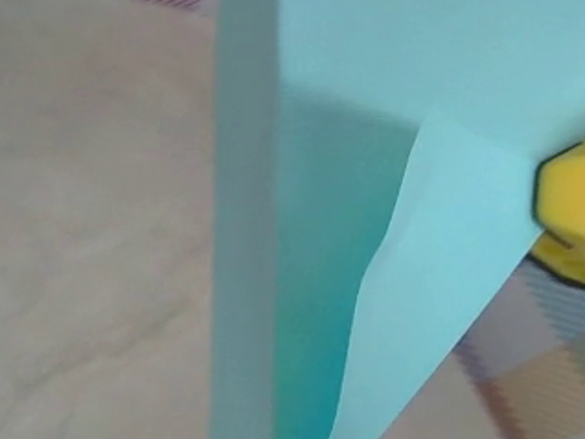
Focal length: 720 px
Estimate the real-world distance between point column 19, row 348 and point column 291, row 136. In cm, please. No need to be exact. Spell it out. Thirty centimetres.
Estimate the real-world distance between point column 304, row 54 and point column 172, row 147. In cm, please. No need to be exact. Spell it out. Forty-four centimetres.
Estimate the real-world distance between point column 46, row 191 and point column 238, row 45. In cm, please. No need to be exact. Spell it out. Thirty-two centimetres.
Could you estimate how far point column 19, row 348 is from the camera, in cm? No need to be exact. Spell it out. Forty centimetres.
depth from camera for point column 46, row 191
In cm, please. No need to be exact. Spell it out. Forty-eight centimetres.
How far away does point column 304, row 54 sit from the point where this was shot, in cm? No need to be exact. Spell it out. Eighteen centimetres.
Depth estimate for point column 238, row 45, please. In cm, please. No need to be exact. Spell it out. Twenty-one centimetres.
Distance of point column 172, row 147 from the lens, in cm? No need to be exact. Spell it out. Sixty centimetres.
